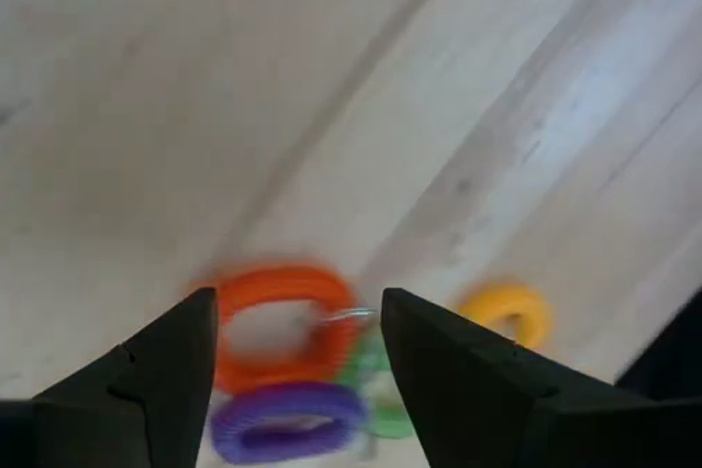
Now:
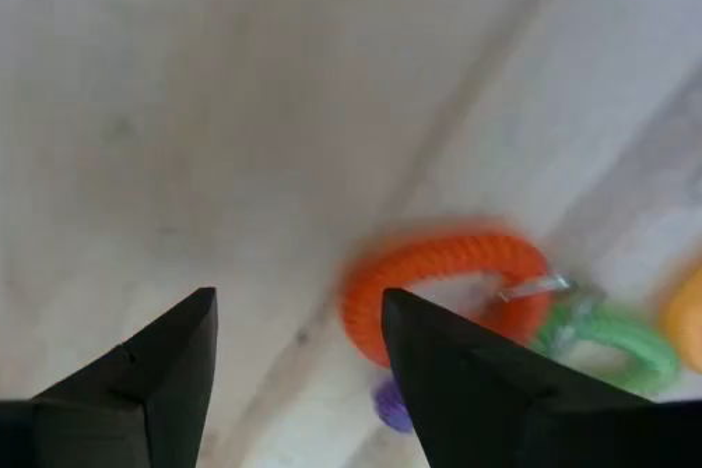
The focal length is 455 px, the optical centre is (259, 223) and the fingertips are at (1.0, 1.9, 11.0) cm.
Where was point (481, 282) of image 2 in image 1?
[306, 312]
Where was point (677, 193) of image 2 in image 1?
[440, 254]
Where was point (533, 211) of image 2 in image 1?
[345, 254]
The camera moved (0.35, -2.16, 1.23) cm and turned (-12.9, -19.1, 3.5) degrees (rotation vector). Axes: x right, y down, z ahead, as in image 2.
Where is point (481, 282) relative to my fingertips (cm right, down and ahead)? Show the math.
Match in image 1: (306, 312)
Lens distortion: small
Without the rotation = (306, 312) rotated by (12.9, 19.1, -3.5) degrees = (472, 203)
Disparity in y = 203 - 282 = -79 px
Pixels from centre = 203 - 223 = -20 px
Depth = (focal length * move down - pixels from centre * move ahead) / disparity = (455 * (-2.16) - (-20) * 1.23) / (-79) = (-982.8 - (-24.6)) / (-79) = -958.2 / (-79) = 12.1 cm
Right of the camera = (x - centre x) * depth / focal length = (481 - 259) * 12.1 / 455 = 5.9 cm
Down from the camera = (y - centre y) * depth / focal length = (282 - 223) * 12.1 / 455 = 1.6 cm
Offset = (right, down, depth) - fingertips = (5.9, 1.6, 12.1) - (1.0, 1.9, 11.0) = (4.9, -0.3, 1.1) cm
Between the fingers? maybe
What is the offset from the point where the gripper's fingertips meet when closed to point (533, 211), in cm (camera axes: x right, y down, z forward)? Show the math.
Match in image 1: (345, 254)
Lens distortion: small
Without the rotation = (345, 254) rotated by (12.9, 19.1, -3.5) degrees = (521, 136)
Disparity in y = 136 - 211 = -75 px
Pixels from centre = 136 - 223 = -87 px
Depth = (focal length * move down - pixels from centre * move ahead) / disparity = (455 * (-2.16) - (-87) * 1.23) / (-75) = (-982.8 - (-107.01)) / (-75) = -875.79 / (-75) = 11.7 cm
Right of the camera = (x - centre x) * depth / focal length = (533 - 259) * 11.7 / 455 = 7.0 cm
Down from the camera = (y - centre y) * depth / focal length = (211 - 223) * 11.7 / 455 = -0.3 cm
Offset = (right, down, depth) - fingertips = (7.0, -0.3, 11.7) - (1.0, 1.9, 11.0) = (6.0, -2.2, 0.7) cm
Between the fingers? no
